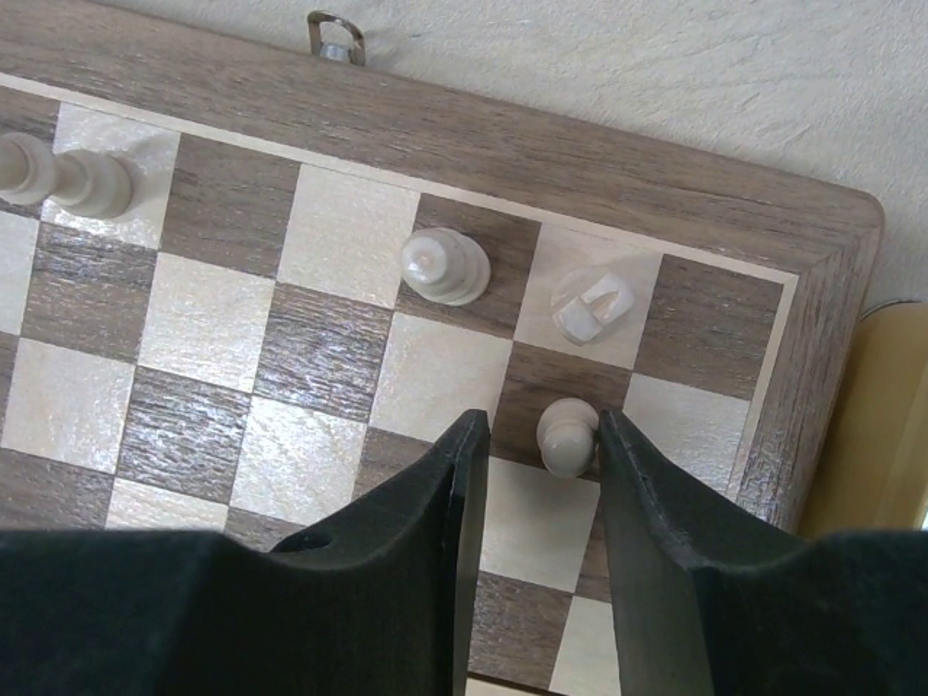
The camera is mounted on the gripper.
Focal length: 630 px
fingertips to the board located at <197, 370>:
3.5 inches
